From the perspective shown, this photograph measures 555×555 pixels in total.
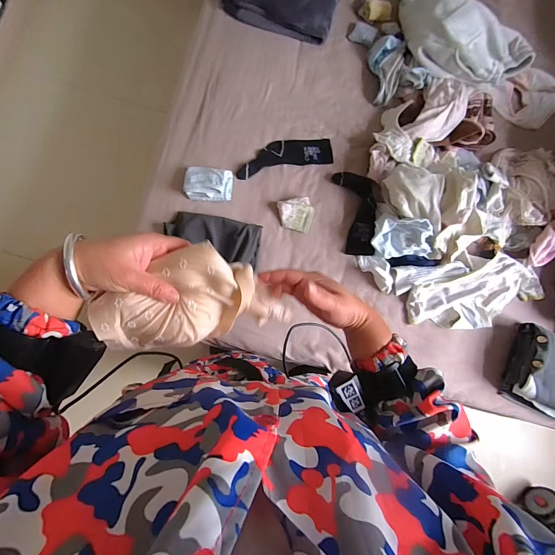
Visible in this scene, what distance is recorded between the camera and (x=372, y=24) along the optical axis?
0.886 meters

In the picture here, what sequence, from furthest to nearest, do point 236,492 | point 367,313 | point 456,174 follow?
1. point 456,174
2. point 367,313
3. point 236,492

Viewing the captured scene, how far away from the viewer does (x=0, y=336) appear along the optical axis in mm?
268

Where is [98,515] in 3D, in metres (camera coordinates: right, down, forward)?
(-0.102, 0.135, 0.169)

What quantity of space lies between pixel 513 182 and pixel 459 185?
0.274 m

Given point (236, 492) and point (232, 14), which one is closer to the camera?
point (236, 492)

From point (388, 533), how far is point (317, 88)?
989 millimetres

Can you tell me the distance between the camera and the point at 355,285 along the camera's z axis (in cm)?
81.6

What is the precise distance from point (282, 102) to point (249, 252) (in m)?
0.457

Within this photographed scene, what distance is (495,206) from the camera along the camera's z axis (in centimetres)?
82.3

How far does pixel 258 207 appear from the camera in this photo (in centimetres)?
81.5

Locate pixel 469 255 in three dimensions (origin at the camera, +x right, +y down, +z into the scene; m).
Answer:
(0.519, -0.059, 0.808)

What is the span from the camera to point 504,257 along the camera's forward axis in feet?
2.624

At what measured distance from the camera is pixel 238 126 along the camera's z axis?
83.8 centimetres

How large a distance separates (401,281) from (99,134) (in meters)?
1.831

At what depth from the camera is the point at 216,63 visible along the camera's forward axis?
2.859 feet

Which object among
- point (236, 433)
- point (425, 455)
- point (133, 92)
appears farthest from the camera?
point (133, 92)

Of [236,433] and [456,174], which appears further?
[456,174]

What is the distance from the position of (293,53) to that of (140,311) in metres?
0.901

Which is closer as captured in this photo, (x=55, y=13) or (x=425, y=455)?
(x=425, y=455)

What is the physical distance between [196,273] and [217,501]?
208 millimetres

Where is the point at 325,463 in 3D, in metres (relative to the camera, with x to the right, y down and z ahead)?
(0.034, 0.132, 0.211)

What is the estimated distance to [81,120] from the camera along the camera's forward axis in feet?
5.335
